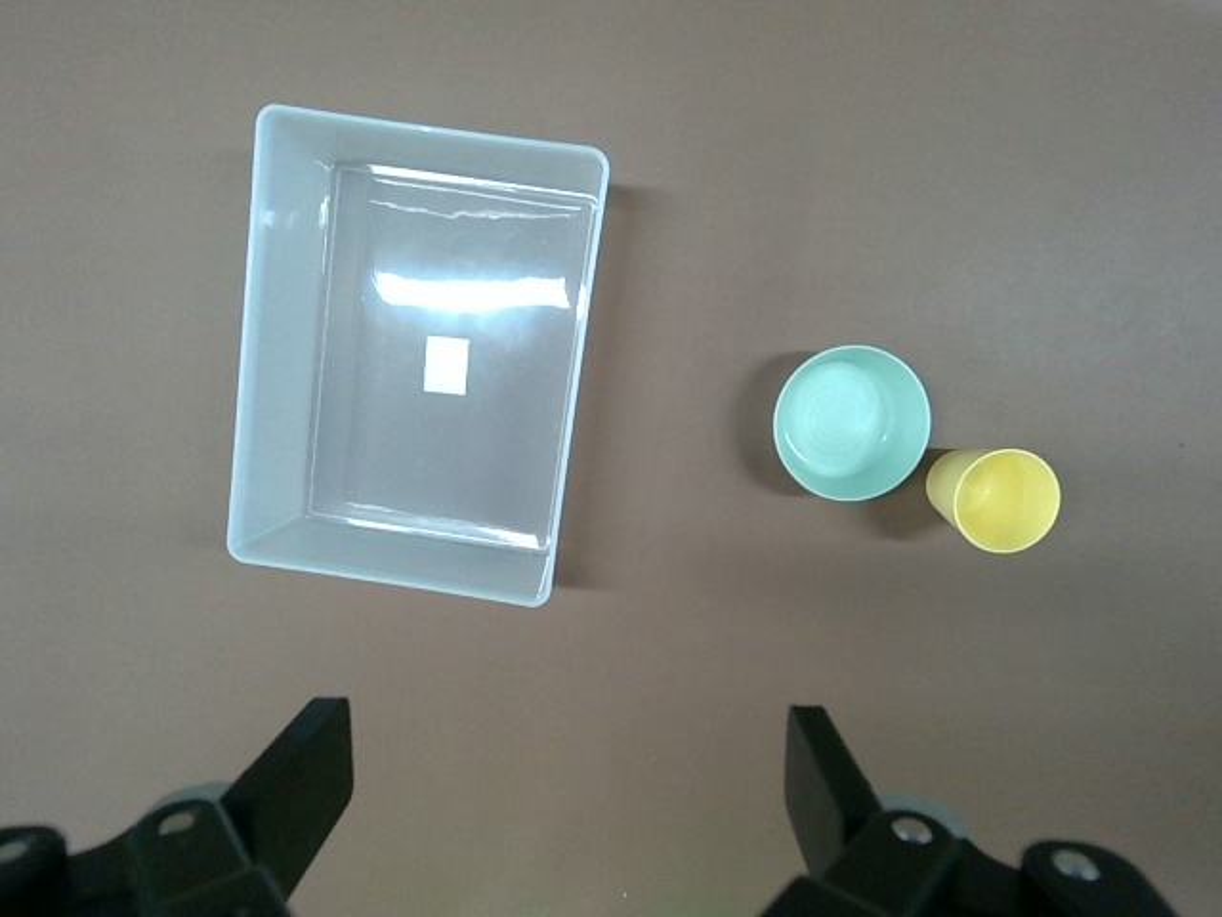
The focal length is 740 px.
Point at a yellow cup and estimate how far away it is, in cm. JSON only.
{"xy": [999, 495], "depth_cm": 56.5}
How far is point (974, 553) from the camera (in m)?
0.620
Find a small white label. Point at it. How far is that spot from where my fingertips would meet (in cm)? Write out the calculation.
Where the fingertips would meet: pixel (570, 746), depth ≈ 16.4 cm
Small white label: pixel (443, 352), depth ≈ 61.1 cm
Ahead = object depth - fingertip depth = 61.1 - 16.4 = 44.7 cm
Right of the fingertips ≈ -13.3 cm
Down from the fingertips ≈ -15.7 cm
Total distance = √(ahead² + right² + down²) = √(44.7² + (-13.3)² + (-15.7)²) = 49.2 cm
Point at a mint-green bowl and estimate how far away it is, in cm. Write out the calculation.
Pixel: (850, 421)
Edges: (774, 423), (930, 423)
Apparent size = 930 - 774 = 156 px
True size ≈ 11.9 cm
Distance = focal length × true size / apparent size = 740 × 11.9 / 156 = 56.4 cm
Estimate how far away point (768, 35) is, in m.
0.571
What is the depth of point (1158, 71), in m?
0.567
